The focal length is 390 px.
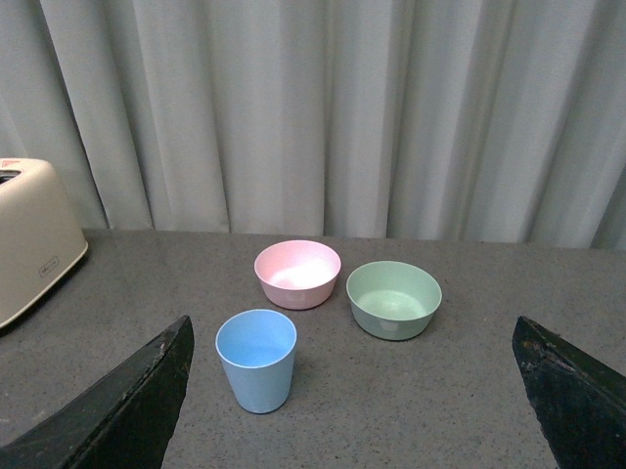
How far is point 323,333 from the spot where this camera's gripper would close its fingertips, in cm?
40.6

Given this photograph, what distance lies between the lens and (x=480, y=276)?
603mm

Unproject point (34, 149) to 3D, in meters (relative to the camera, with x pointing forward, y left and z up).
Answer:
(0.631, 0.457, 0.148)

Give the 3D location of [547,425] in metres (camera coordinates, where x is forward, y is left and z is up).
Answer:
(0.086, -0.052, -0.042)

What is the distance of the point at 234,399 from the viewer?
1.346ft

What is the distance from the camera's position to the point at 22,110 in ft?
1.956

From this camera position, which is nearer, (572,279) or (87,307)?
(87,307)

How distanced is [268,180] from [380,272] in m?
0.250

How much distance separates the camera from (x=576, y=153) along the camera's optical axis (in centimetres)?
63.4

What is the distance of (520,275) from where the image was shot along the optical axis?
606mm

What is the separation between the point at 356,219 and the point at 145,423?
25.26 inches

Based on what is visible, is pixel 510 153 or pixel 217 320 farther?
pixel 510 153

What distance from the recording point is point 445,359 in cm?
45.8

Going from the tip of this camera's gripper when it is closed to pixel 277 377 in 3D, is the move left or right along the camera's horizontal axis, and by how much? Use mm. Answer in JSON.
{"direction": "left", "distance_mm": 42}

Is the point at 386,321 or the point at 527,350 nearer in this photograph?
the point at 527,350

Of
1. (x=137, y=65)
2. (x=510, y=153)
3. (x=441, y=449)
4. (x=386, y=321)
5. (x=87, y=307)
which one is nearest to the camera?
(x=441, y=449)

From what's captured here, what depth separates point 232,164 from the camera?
0.664 metres

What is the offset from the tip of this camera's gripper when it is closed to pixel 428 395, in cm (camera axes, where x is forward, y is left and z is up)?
(31.4, -11.5, -14.4)

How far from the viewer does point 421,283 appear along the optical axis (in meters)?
0.529

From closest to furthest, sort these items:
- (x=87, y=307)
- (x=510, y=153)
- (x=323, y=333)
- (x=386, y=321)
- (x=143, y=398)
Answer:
(x=143, y=398) → (x=386, y=321) → (x=323, y=333) → (x=87, y=307) → (x=510, y=153)

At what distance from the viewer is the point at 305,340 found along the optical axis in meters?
0.484

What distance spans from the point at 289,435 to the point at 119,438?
34.4cm

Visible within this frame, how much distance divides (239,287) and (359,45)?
39.2 cm

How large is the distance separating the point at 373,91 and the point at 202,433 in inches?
19.50

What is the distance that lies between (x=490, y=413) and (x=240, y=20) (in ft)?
1.894

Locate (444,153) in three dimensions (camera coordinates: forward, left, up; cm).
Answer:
(63.3, -21.3, 14.0)

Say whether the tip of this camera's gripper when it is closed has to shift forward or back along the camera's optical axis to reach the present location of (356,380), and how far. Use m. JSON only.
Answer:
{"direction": "forward", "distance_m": 0.331}
